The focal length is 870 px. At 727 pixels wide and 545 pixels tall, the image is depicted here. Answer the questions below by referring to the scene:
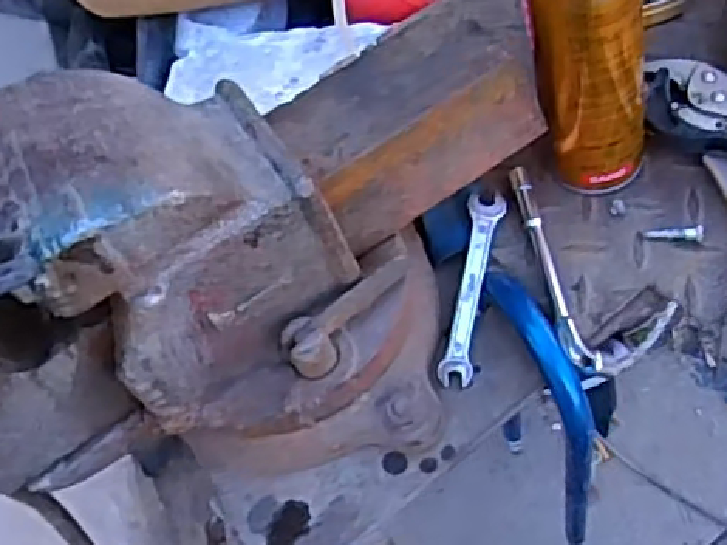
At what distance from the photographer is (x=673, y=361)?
1.116m

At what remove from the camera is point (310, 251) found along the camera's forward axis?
41.1 cm

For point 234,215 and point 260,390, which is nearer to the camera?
point 234,215

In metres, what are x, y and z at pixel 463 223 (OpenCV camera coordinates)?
(0.058, -0.028, 0.500)

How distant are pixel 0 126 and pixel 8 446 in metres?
0.148

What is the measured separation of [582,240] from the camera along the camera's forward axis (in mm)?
484

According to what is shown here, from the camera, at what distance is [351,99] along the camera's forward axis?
1.381 ft

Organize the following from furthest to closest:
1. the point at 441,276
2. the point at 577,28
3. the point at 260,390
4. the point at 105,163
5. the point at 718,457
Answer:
the point at 718,457, the point at 441,276, the point at 260,390, the point at 577,28, the point at 105,163

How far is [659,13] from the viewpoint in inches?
21.33

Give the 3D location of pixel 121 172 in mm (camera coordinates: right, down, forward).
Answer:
(-90, -38, 349)

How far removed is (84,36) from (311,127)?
0.841 meters

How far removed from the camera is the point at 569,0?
0.388 m

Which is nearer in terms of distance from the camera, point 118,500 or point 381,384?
point 381,384

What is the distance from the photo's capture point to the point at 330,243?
0.412 metres

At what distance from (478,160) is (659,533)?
0.775 m

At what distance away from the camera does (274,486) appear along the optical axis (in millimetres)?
473

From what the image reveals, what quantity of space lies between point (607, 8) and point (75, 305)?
10.28 inches

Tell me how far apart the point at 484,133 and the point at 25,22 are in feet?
3.052

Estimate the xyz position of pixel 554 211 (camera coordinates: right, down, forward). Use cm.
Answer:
(11.2, -3.6, 49.7)

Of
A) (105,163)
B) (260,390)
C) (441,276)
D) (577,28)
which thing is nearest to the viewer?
(105,163)

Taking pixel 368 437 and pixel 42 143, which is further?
pixel 368 437

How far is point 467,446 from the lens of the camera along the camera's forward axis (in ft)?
1.495

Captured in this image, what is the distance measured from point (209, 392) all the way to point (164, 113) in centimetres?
13.7
